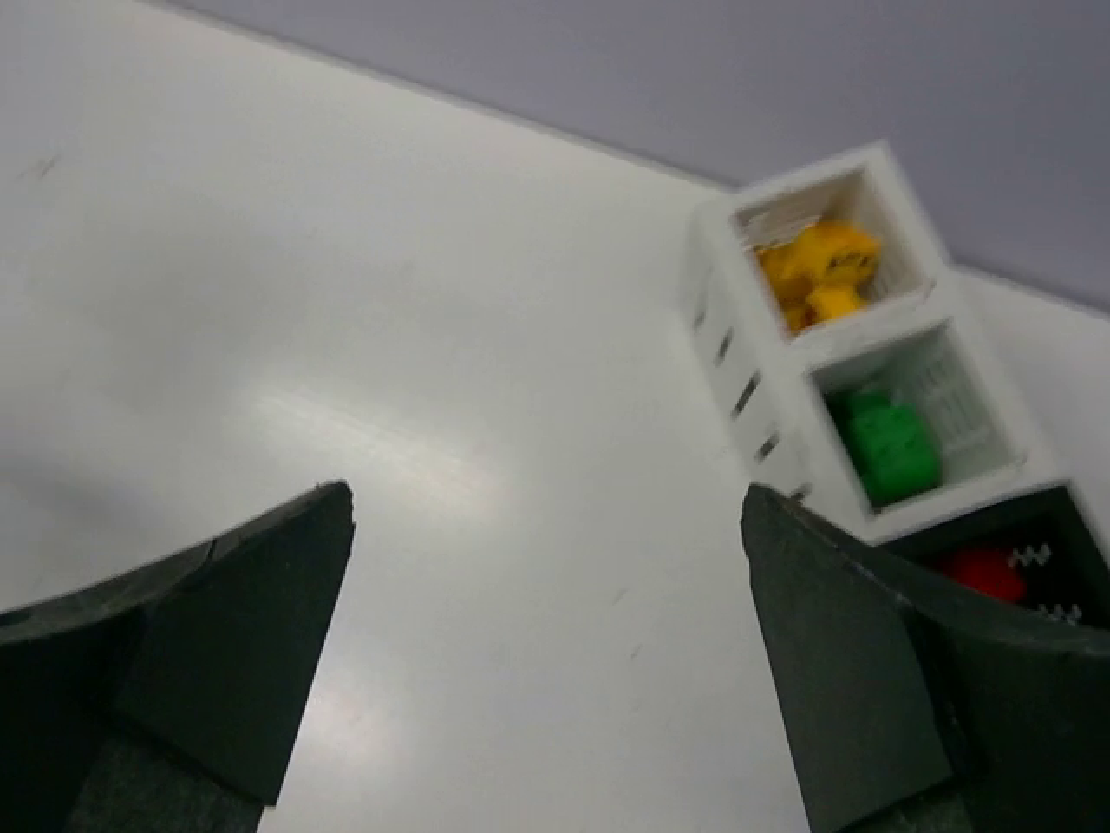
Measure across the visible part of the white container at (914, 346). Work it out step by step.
Actual size: about 18.4 cm
Edges: (754, 185), (933, 522)
Apparent size = sqrt((933 - 754)^2 + (522 - 185)^2) = 382 px
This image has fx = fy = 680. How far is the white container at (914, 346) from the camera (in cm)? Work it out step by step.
Depth = focal length * actual size / apparent size = 680 * 18.4 / 382 = 32.8 cm
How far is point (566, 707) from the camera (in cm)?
41.3
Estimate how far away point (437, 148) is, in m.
0.51
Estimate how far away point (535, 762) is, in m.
0.41
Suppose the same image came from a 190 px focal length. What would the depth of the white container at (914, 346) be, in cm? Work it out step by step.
Depth = focal length * actual size / apparent size = 190 * 18.4 / 382 = 9.2 cm
